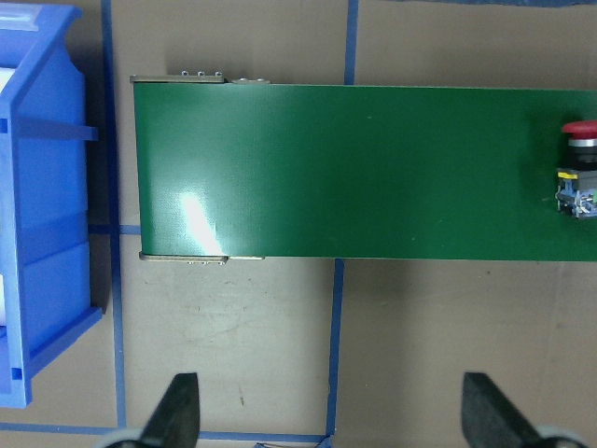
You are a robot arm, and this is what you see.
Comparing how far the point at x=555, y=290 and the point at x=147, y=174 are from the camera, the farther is the point at x=555, y=290.
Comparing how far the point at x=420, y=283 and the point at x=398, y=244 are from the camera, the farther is the point at x=420, y=283.
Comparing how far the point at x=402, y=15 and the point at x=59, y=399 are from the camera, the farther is the point at x=59, y=399.
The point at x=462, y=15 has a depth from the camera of 420 millimeters.
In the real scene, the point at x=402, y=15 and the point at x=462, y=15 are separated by 58 millimeters, point to point.
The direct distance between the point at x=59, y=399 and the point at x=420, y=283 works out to 427 millimeters.
